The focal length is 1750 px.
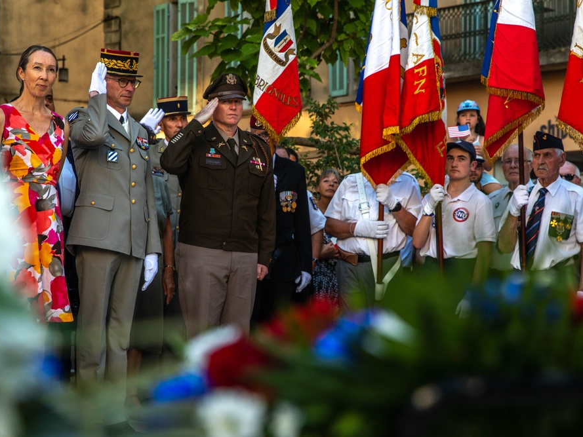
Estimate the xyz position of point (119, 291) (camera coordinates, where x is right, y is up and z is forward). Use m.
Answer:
(-1.08, -0.46, 10.96)

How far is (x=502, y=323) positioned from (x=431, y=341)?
0.60 ft

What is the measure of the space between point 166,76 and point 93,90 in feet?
106

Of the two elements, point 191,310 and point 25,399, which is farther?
point 191,310

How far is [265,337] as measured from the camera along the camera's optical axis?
2.46 meters

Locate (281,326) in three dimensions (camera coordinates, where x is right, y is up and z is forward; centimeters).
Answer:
(-1, -16, 253)

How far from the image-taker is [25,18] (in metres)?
44.3

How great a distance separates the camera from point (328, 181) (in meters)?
17.1

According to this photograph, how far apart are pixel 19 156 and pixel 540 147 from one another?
5.18 metres

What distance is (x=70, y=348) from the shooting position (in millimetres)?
9360

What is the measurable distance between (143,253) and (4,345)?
953 centimetres

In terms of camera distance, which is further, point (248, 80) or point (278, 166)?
point (248, 80)

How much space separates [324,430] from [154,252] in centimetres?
936

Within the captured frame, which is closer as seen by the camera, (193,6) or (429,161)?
(429,161)

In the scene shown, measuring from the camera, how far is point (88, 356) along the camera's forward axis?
1056 centimetres

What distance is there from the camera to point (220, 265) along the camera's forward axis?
1190 centimetres

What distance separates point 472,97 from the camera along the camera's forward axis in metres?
35.4

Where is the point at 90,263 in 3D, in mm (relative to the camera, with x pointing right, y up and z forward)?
(-1230, -273, 10719)

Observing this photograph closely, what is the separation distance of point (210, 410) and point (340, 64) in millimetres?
34570

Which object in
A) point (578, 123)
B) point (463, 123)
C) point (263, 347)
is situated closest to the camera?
point (263, 347)

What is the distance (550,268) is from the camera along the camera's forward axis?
3051mm

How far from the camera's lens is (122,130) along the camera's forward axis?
37.0 ft

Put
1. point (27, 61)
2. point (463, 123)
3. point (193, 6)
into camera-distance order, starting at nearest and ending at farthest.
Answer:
point (27, 61) → point (463, 123) → point (193, 6)
